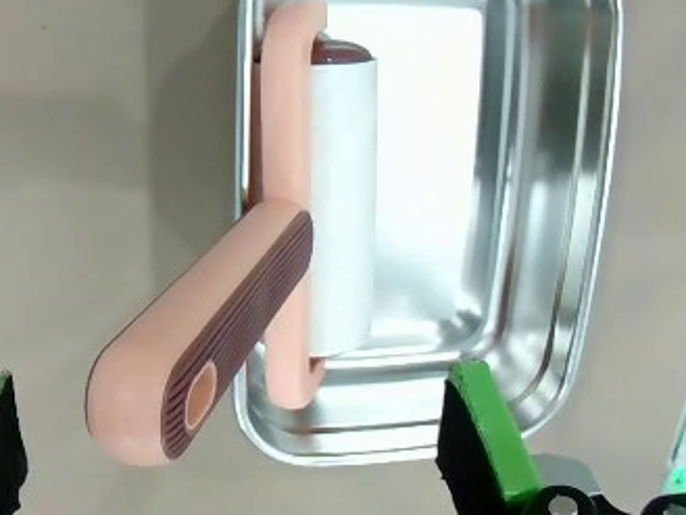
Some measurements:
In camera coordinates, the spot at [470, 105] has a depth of 290 mm.
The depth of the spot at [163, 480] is 317 mm.
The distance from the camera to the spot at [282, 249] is 198 mm.
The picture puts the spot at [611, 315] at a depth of 345 mm.
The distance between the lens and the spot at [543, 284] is 292 mm.
